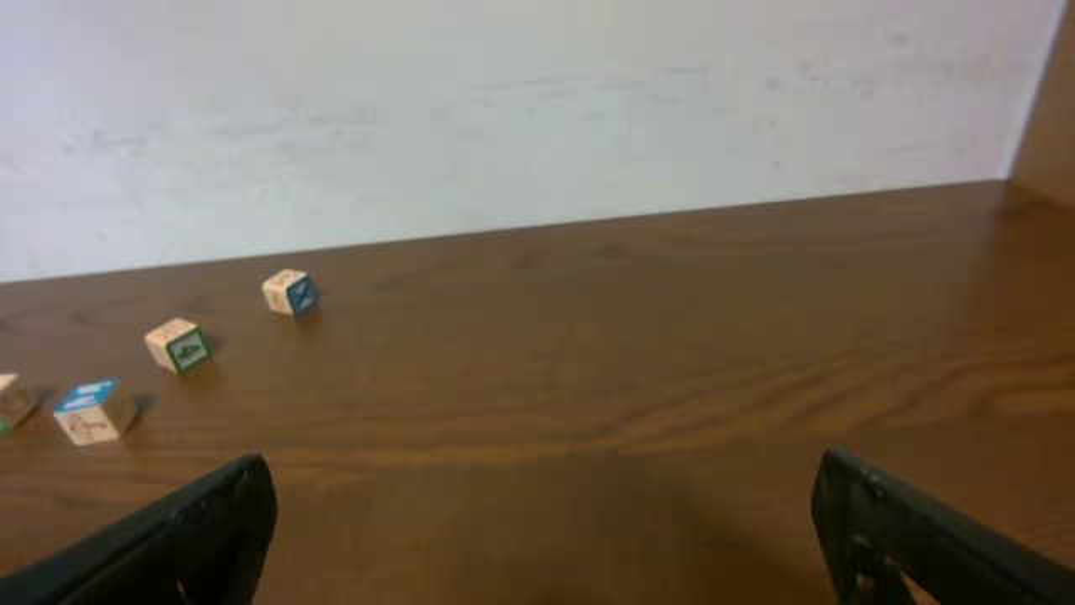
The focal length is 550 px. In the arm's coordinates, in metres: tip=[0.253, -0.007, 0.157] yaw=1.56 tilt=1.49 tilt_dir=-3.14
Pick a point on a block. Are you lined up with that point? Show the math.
Block: pixel (94, 412)
Spot straight below the gripper: below the image
Error right in the image ≈ -0.313 m
Error up in the image ≈ 0.211 m
Image right, in the arm's axes = (cos(yaw), sin(yaw)) = (cos(1.56), sin(1.56)) = (0.011, 1.000)
Image up, in the arm's axes = (-sin(yaw), cos(yaw)) = (-1.000, 0.011)
Move = error right × image right + error up × image up = -0.313 × (0.011, 1.000) + 0.211 × (-1.000, 0.011) = (-0.214, -0.311) m
Target = tip + move = (0.253, -0.007) + (-0.214, -0.311) = (0.039, -0.318) m
Length of the move = √((-0.214)² + (-0.311)²) = 0.378 m
Lined up (within 0.02 m)? 0.378 ≥ 0.02, so no
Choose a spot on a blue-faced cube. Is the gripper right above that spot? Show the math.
Blue-faced cube: pixel (289, 288)
Spot straight below the gripper: below the image
Error right in the image ≈ -0.236 m
Error up in the image ≈ 0.360 m
Image right, in the arm's axes = (cos(yaw), sin(yaw)) = (cos(1.56), sin(1.56)) = (0.011, 1.000)
Image up, in the arm's axes = (-sin(yaw), cos(yaw)) = (-1.000, 0.011)
Move = error right × image right + error up × image up = -0.236 × (0.011, 1.000) + 0.360 × (-1.000, 0.011) = (-0.363, -0.232) m
Target = tip + move = (0.253, -0.007) + (-0.363, -0.232) = (-0.110, -0.239) m
Length of the move = √((-0.363)² + (-0.232)²) = 0.431 m
Lined up (within 0.02 m)? 0.431 ≥ 0.02, so no
